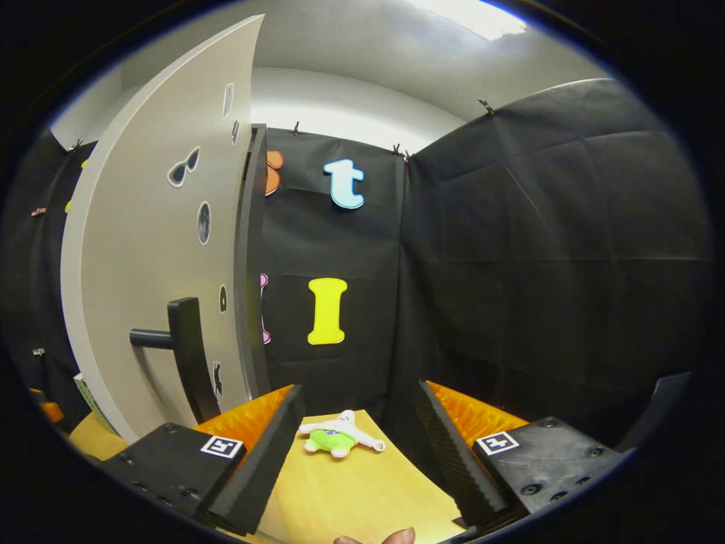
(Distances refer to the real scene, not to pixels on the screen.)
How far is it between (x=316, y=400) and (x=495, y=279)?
3.128 feet

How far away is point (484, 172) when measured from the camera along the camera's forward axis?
2.435 ft

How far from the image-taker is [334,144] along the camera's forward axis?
3.456 feet

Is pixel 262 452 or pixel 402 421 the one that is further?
pixel 402 421

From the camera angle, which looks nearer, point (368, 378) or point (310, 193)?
point (310, 193)

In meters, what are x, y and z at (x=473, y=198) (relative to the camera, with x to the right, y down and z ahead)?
(0.416, -0.313, 0.802)

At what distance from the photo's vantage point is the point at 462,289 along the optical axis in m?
0.851

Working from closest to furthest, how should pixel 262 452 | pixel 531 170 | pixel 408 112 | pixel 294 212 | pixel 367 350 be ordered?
1. pixel 262 452
2. pixel 531 170
3. pixel 294 212
4. pixel 367 350
5. pixel 408 112

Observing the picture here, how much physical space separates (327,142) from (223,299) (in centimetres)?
106.2

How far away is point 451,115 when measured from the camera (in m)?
1.697

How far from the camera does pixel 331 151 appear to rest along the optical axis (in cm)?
104.5

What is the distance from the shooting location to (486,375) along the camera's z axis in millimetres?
693

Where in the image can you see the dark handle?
[185,356]

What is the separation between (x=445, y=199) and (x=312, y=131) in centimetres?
75.8

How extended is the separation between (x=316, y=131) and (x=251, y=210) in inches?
36.77

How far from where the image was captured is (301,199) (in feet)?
3.150

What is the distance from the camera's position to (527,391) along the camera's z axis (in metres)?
0.534

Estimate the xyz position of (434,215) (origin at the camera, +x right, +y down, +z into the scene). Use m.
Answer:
(0.317, -0.281, 1.009)
